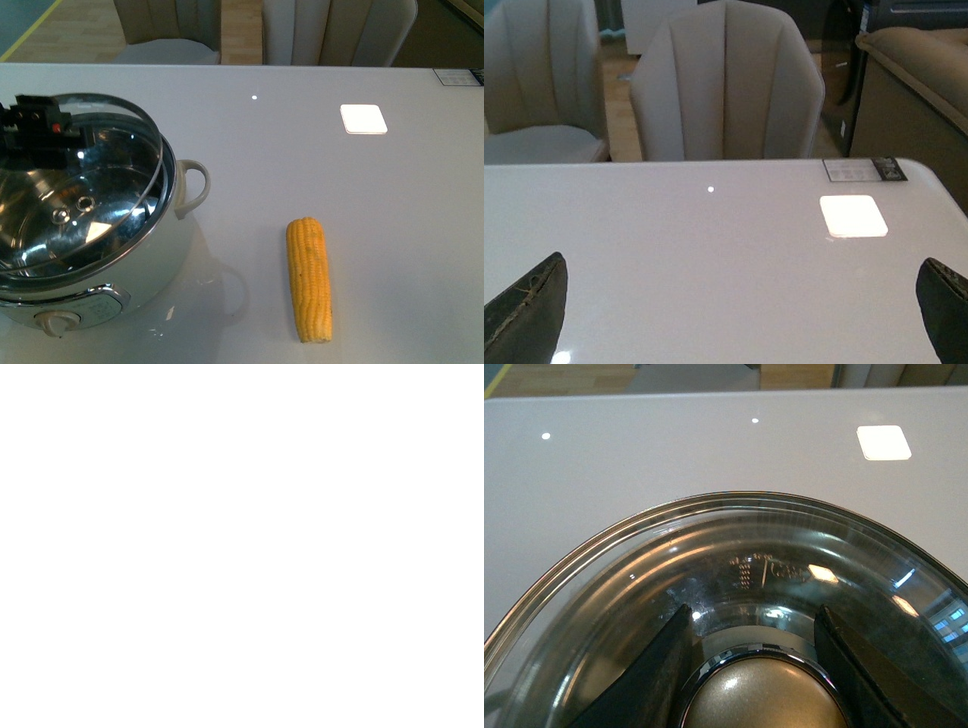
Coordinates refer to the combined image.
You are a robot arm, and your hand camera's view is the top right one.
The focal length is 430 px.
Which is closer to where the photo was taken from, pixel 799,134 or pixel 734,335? Pixel 734,335
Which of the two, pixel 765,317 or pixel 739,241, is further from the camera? Pixel 739,241
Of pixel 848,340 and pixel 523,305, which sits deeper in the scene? Pixel 848,340
